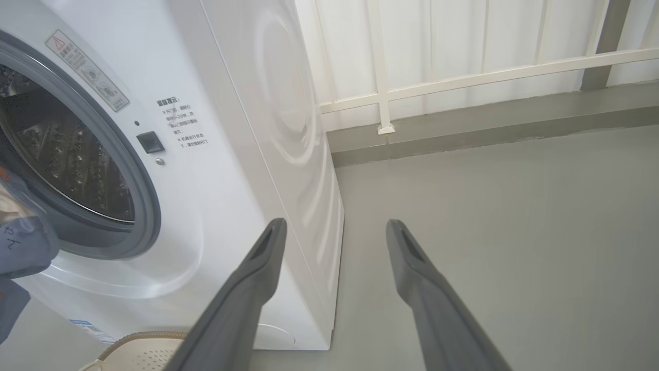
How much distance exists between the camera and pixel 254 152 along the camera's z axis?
0.950 feet

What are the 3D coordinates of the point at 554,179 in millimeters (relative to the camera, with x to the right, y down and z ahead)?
(709, -82, 767)

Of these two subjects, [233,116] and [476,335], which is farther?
[233,116]

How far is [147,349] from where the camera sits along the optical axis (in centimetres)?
49.1

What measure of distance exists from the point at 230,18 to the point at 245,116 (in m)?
0.101

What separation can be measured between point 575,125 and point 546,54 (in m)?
0.295

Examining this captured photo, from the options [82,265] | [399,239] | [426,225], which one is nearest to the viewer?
[399,239]

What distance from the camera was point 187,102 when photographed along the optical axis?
0.731 feet

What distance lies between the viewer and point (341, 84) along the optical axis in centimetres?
109.7

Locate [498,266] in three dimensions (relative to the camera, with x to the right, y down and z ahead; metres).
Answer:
(0.397, 0.143, 0.580)

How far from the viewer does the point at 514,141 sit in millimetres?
982

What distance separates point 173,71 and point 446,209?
76.3cm

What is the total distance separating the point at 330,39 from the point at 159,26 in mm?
982

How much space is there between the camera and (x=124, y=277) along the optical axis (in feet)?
1.447

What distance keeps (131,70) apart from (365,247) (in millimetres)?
630

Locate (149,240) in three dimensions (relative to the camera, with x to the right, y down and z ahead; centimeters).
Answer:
(-26.7, 5.2, 37.1)

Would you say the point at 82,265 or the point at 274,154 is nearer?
the point at 274,154

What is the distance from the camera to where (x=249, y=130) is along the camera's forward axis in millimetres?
282

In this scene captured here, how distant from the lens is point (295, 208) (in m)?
0.392

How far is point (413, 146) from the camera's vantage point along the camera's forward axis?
3.484ft

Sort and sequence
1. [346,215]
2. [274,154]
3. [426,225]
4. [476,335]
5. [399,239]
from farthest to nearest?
1. [346,215]
2. [426,225]
3. [274,154]
4. [399,239]
5. [476,335]

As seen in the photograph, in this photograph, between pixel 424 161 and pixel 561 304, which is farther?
pixel 424 161

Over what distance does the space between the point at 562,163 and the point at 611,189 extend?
172 mm
